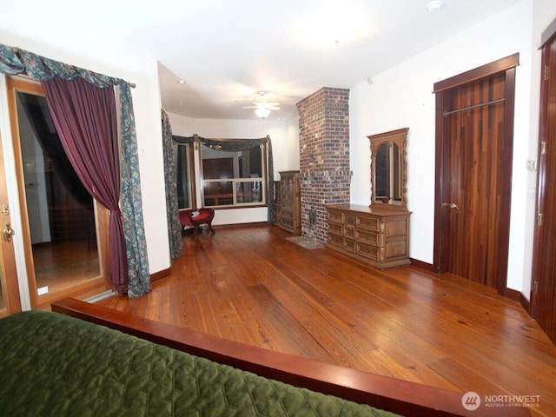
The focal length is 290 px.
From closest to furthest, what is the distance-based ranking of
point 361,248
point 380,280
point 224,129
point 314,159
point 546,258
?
point 546,258 < point 380,280 < point 361,248 < point 314,159 < point 224,129

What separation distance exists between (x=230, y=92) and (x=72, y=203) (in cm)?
333

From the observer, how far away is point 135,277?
3.30 metres

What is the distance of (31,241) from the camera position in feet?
8.95

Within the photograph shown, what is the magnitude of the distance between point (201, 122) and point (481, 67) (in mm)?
6083

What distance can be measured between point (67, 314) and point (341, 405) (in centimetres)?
118

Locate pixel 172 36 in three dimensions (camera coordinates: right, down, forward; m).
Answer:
(-1.16, -1.89, 3.24)

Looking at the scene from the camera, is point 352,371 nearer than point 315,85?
Yes

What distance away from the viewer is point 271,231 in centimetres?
702

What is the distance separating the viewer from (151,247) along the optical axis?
3707mm

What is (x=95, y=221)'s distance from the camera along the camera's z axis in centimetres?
326

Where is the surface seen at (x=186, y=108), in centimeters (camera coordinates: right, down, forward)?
(-201, -220, 645)

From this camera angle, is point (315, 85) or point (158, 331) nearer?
point (158, 331)

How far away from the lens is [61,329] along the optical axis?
3.32ft

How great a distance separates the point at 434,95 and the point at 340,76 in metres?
1.54

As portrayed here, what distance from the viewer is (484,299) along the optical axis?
117 inches

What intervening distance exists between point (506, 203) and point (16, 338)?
3.73m

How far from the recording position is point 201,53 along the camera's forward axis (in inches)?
145

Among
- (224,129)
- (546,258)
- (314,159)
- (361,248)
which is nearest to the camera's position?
(546,258)

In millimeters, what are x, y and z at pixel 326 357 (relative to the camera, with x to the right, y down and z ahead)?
(346, 1068, 2105)

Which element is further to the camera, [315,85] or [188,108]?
[188,108]

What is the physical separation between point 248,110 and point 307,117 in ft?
5.66

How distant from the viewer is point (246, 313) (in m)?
2.83
